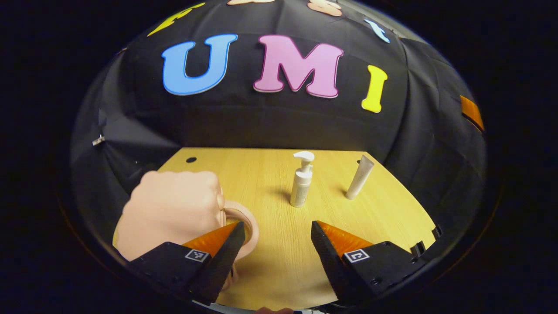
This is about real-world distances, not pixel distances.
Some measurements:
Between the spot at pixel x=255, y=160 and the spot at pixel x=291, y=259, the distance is 454 mm.
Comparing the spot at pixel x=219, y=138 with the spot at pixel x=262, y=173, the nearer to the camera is the spot at pixel x=262, y=173.
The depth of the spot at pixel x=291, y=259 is 234 mm.
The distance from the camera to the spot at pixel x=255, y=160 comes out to 592 mm.
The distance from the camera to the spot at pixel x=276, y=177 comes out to 505 mm.
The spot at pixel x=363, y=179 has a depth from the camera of 363 mm.
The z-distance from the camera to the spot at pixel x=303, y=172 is 335 mm.
